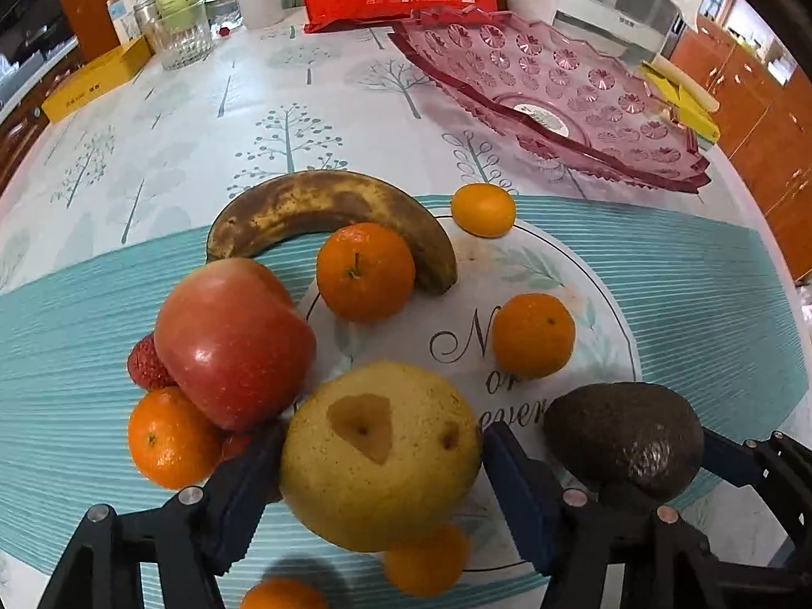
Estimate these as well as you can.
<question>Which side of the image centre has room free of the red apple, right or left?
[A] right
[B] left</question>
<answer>[A] right</answer>
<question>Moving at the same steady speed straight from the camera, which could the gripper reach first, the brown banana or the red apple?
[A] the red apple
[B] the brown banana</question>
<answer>[A] the red apple</answer>
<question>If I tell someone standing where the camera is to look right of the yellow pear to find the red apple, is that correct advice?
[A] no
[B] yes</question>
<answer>[A] no</answer>
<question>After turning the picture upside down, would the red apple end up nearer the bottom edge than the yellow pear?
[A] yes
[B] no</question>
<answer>[A] yes</answer>
